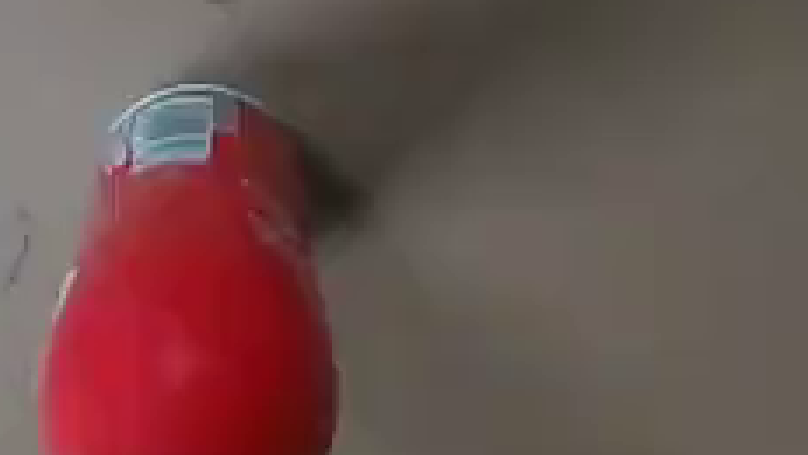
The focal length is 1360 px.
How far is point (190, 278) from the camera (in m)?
0.213
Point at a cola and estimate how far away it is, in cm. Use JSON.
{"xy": [190, 379], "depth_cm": 19.4}
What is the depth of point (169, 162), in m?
0.266
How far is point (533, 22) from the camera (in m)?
0.316
